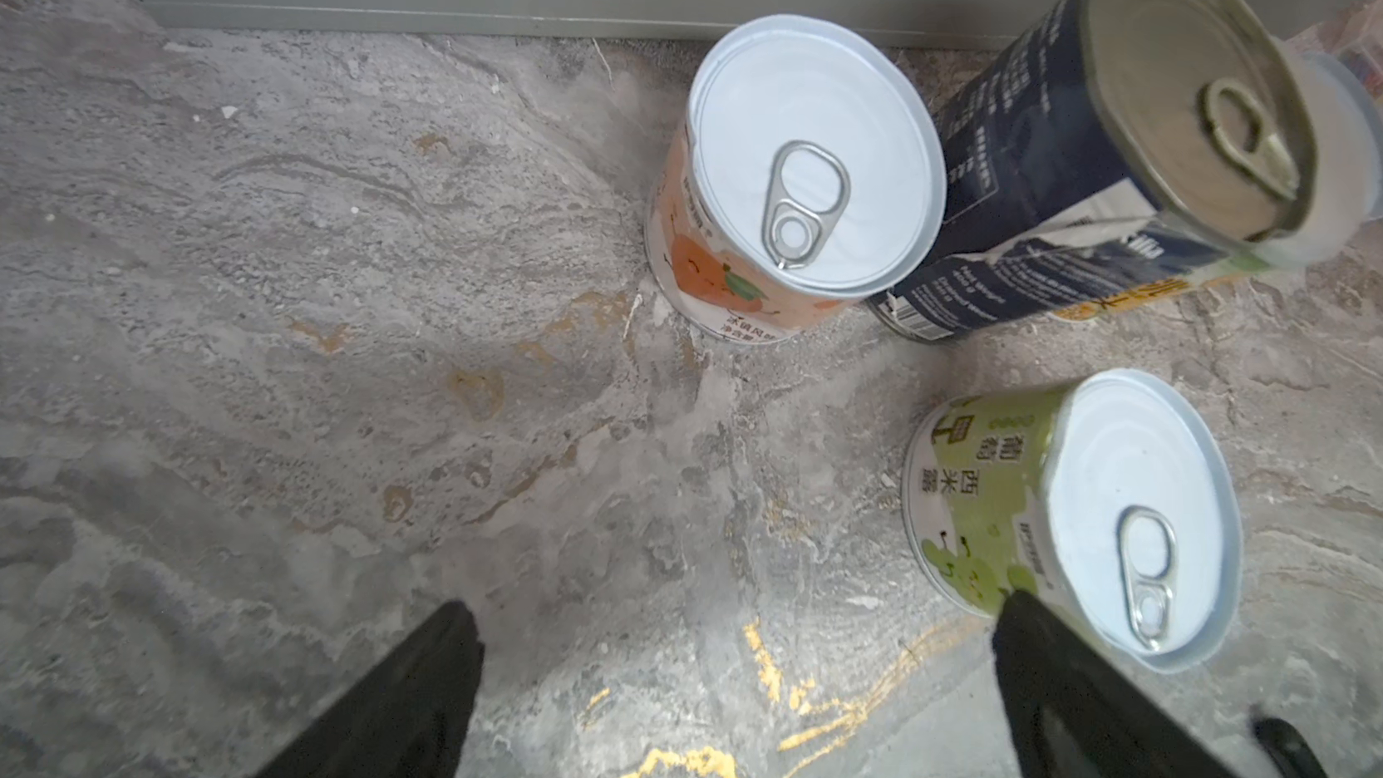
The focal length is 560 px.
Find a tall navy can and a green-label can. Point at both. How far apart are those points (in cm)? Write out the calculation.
Tall navy can: pixel (1130, 150), depth ≈ 11.8 cm
Green-label can: pixel (1064, 489), depth ≈ 15.1 cm
Difference in the image plane ≈ 7.7 cm
Depth difference = 15.1 − 11.8 = 3.3 cm
Distance = √(difference in the image plane² + depth difference²) = √(7.7² + 3.3²) = 8.4 cm
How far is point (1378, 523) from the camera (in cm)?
28.8
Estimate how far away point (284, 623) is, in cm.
13.8
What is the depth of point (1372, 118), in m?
0.252
